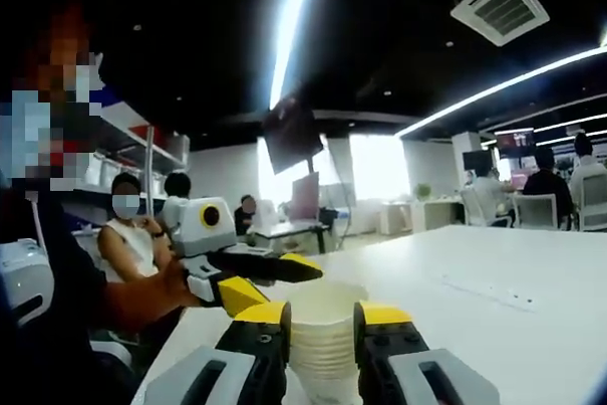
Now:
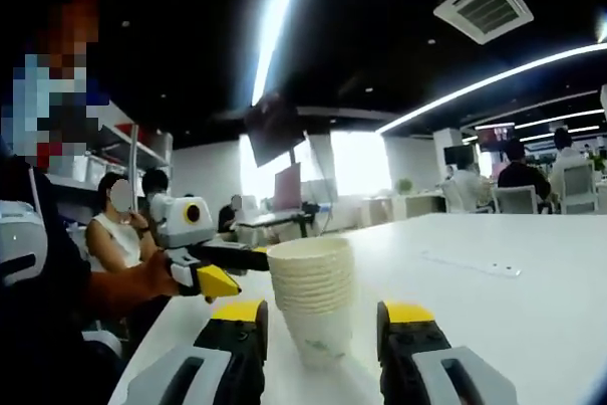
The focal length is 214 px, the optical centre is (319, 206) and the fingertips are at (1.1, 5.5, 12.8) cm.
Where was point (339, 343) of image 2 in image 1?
[349, 396]
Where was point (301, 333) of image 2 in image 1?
[314, 387]
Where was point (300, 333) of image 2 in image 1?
[313, 387]
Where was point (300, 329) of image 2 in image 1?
[311, 386]
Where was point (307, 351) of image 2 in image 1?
[319, 403]
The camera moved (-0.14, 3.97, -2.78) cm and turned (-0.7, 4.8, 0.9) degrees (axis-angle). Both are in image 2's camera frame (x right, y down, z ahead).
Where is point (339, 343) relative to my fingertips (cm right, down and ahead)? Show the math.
Match in image 1: (349, 396)
Lens distortion: too large to triangulate
Estimated depth ≈ 16.0 cm
Right of the camera ≈ 1.8 cm
Down from the camera ≈ 12.1 cm
From the fingertips = (right, down, depth) − fingertips = (1.8, 12.1, 16.0) − (1.1, 5.5, 12.8) = (0.7, 6.6, 3.2) cm
Between the fingers? no
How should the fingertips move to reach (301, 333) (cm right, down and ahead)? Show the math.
Match in image 1: (314, 387)
Lens distortion: too large to triangulate
Estimated depth ≈ 15.7 cm
Right of the camera ≈ -1.5 cm
Down from the camera ≈ 10.7 cm
From the fingertips = (right, down, depth) − fingertips = (-1.5, 10.7, 15.7) − (1.1, 5.5, 12.8) = (-2.6, 5.2, 2.9) cm
Between the fingers? no
